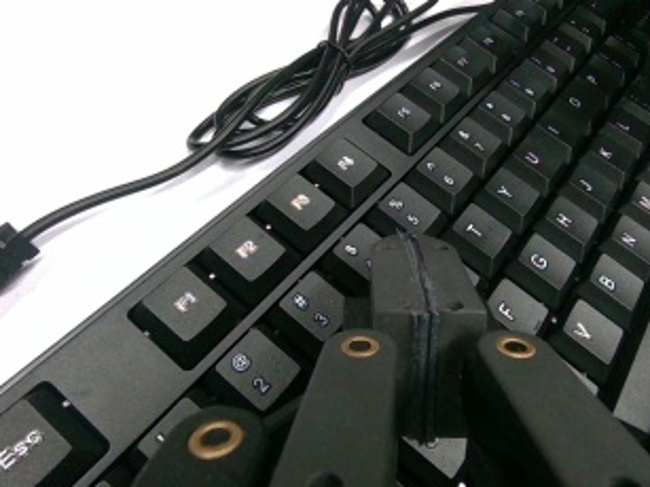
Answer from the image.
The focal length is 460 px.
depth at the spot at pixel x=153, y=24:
185 millimeters.
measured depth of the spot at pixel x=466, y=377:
69 millimeters.
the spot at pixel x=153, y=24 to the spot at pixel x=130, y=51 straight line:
18 millimeters.
